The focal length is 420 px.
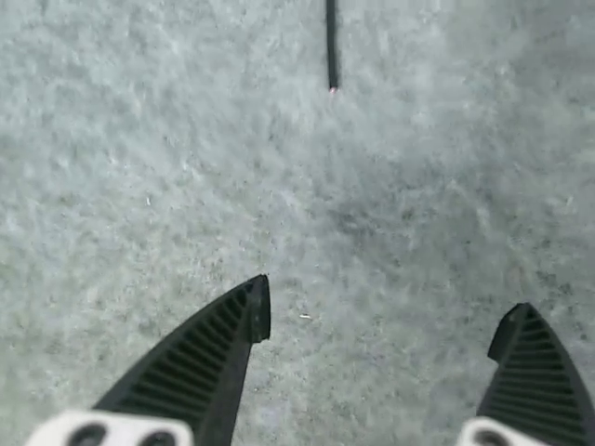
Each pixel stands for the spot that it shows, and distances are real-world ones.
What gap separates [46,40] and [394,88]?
129 millimetres

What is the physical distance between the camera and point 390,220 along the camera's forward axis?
161 millimetres

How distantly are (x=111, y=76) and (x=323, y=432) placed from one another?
161 millimetres

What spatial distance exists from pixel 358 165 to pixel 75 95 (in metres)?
0.108

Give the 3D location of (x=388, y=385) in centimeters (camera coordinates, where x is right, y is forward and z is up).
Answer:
(3.3, 16.9, -6.5)

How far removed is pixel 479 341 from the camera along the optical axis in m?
0.166

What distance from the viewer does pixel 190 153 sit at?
0.519 ft

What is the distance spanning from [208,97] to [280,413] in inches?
5.01

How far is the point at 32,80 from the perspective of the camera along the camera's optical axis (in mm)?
155

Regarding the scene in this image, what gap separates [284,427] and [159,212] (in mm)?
100

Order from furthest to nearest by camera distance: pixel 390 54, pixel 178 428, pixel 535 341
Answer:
1. pixel 390 54
2. pixel 535 341
3. pixel 178 428

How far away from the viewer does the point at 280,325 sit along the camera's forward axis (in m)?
0.166

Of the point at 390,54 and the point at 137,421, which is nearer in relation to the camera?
the point at 137,421

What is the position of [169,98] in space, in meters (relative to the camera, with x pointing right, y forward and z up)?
(-0.050, 0.156, 0.046)

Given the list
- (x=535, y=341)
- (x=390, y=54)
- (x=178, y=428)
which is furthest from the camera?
(x=390, y=54)

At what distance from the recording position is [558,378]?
0.290 ft

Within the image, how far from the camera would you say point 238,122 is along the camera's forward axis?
15.7cm

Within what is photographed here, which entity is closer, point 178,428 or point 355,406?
point 178,428

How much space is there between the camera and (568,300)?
0.539 ft

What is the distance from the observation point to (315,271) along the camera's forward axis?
164 mm

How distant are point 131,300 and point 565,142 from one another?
177 millimetres

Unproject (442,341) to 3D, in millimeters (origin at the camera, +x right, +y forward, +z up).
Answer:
(54, 166, -47)

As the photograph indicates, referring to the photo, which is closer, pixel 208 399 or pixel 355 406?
pixel 208 399
